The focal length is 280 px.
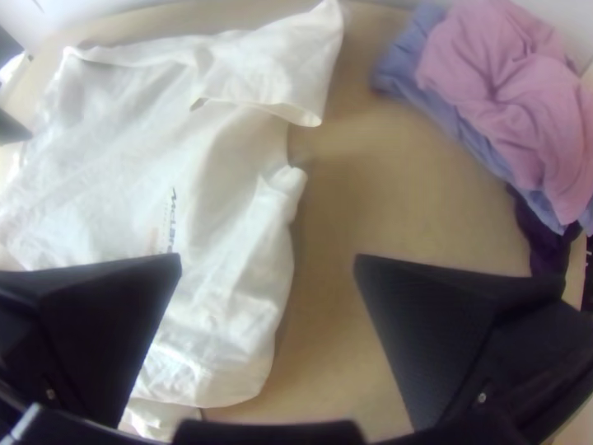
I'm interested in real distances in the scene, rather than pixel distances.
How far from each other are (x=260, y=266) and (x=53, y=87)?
0.562 metres

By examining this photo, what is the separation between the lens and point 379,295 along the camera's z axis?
0.317ft

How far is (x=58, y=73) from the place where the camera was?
0.369m

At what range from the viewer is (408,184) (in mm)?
257

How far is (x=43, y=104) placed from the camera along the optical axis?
1.157 feet

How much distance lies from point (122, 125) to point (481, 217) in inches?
17.30

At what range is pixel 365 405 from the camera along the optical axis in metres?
0.216

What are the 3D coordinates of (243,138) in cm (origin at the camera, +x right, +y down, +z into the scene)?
(-5.4, -8.5, 27.8)

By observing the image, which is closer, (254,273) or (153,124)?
(254,273)

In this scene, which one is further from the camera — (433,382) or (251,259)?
(251,259)

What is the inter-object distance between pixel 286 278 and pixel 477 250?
0.186 metres

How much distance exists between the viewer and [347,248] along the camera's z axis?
250 mm

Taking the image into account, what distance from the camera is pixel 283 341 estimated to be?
9.32 inches

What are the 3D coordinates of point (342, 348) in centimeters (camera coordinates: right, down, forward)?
(4.2, 11.1, 23.1)

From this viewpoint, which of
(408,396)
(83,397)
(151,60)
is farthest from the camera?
(151,60)

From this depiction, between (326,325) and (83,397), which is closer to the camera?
(83,397)

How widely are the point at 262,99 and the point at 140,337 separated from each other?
223 millimetres

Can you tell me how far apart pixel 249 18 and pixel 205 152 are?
0.804ft

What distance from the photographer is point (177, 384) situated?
19.9cm

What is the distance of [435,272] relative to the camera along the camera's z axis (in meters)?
0.071

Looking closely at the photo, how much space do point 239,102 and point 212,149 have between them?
0.052m

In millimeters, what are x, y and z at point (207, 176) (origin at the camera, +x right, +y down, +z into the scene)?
(-81, -41, 249)

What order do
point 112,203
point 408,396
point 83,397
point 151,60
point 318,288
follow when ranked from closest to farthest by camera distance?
point 83,397 → point 408,396 → point 318,288 → point 112,203 → point 151,60
